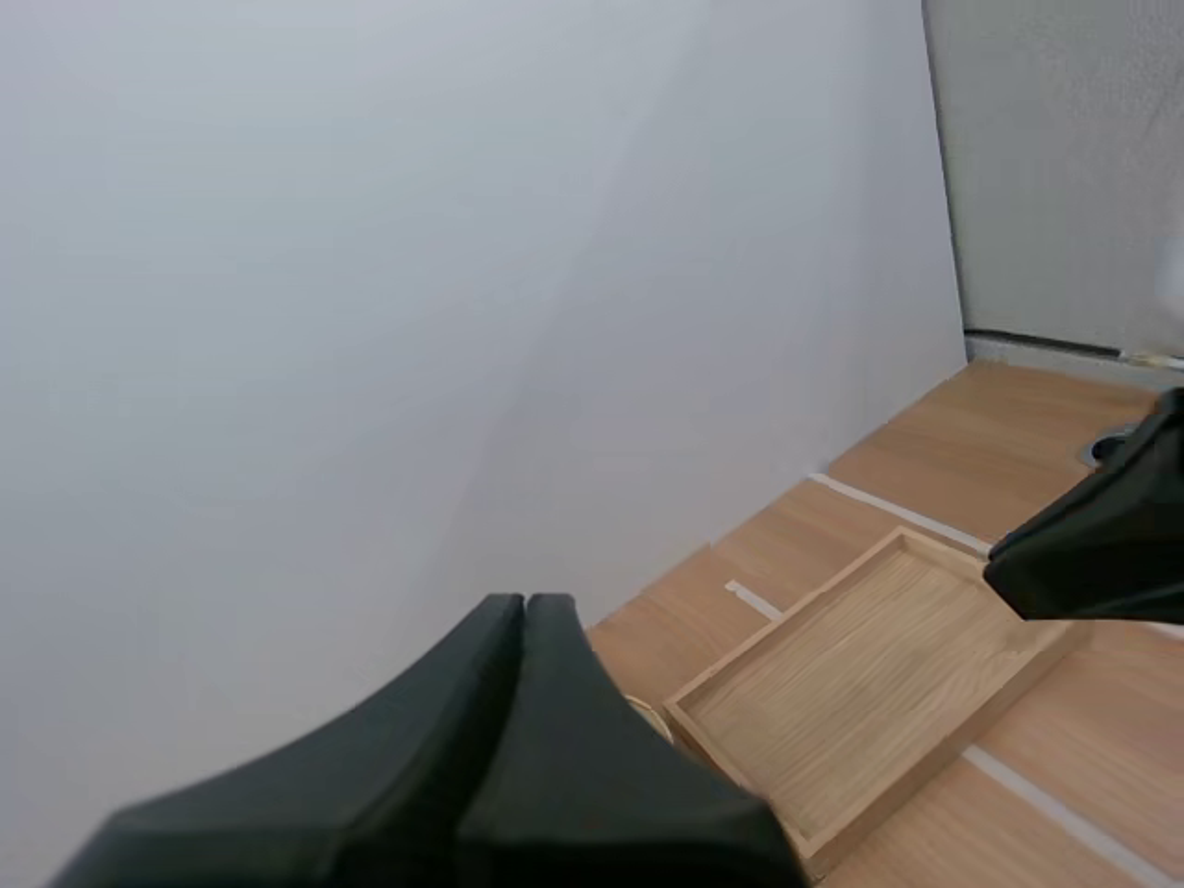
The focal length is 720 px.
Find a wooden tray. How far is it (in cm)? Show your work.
Pixel: (848, 702)
Edge pixels: (809, 598), (953, 757)
Span in pixels = sqrt((953 - 809)**2 + (757 - 598)**2) = 215 px
Real span ~ 16.1 cm
Distance = focal length * real span / span in pixels = 720 * 16.1 / 215 = 53.9 cm
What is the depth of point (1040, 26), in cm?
61.4
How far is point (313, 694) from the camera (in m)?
0.566
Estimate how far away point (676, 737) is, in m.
0.542
